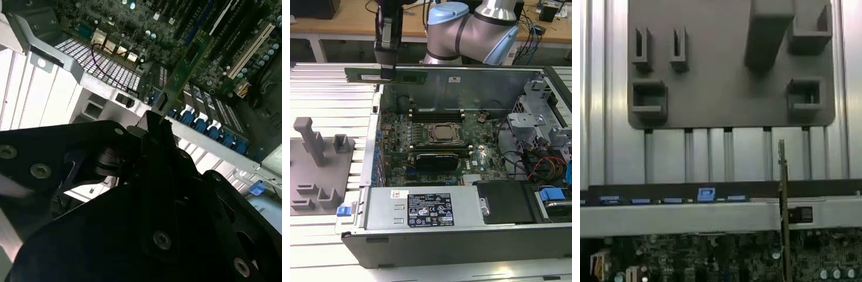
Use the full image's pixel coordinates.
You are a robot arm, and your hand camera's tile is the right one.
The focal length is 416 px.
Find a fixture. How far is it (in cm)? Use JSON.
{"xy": [729, 22], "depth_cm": 42.4}
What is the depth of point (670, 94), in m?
0.41
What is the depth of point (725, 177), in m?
0.42
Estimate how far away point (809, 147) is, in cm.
42.5
